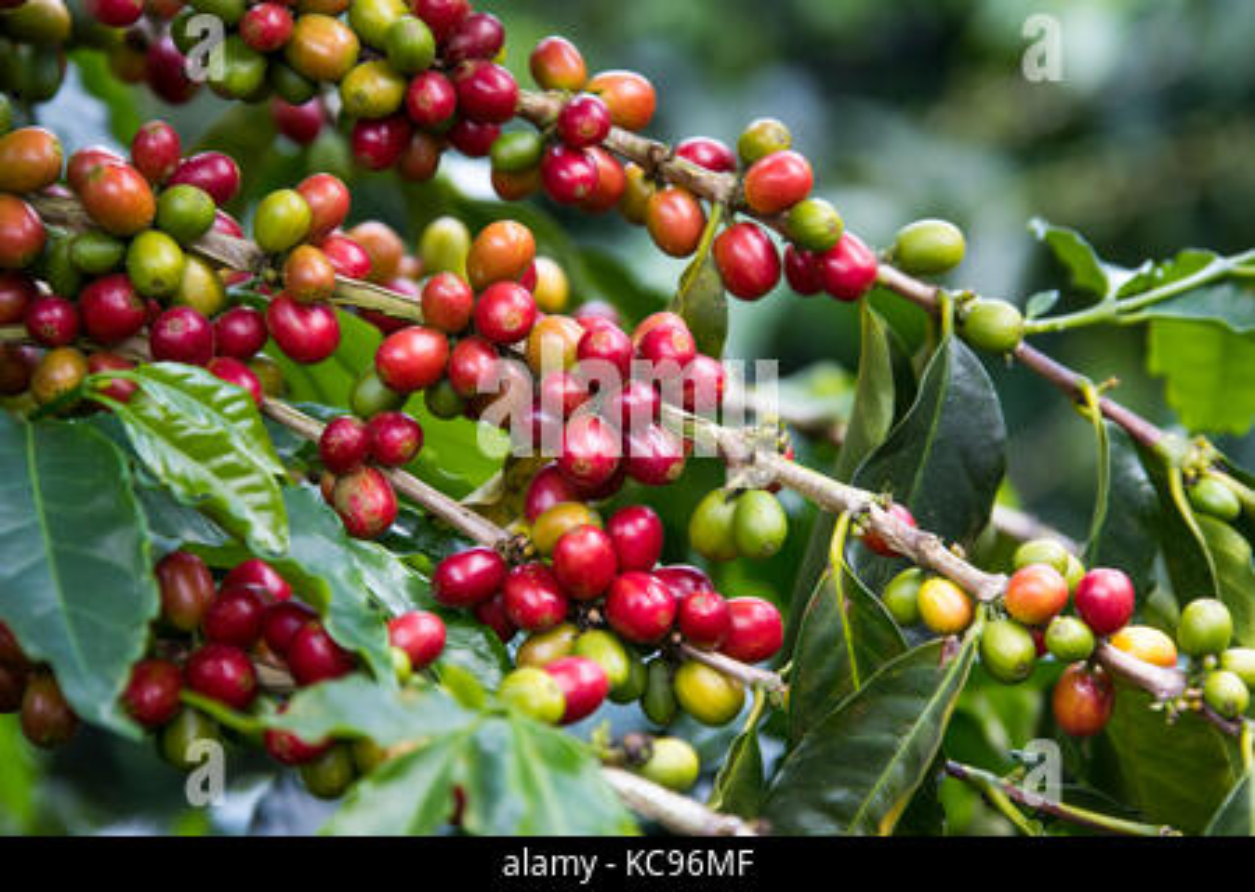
**What does the cluster of coffee cherries at (x=606, y=614) measure lengthwise?
Options: 62 millimeters | 33 millimeters**
62 millimeters

**Say the depth of the red coffee cherry at (x=748, y=260).
Options: 683 millimeters | 414 millimeters | 1126 millimeters**
414 millimeters

**How wide does the coffee cherry at (x=927, y=246) measure? Use mm.**
11 millimeters

**Hey, how wide's the red coffee cherry at (x=748, y=260)? Use mm.**
12 millimeters

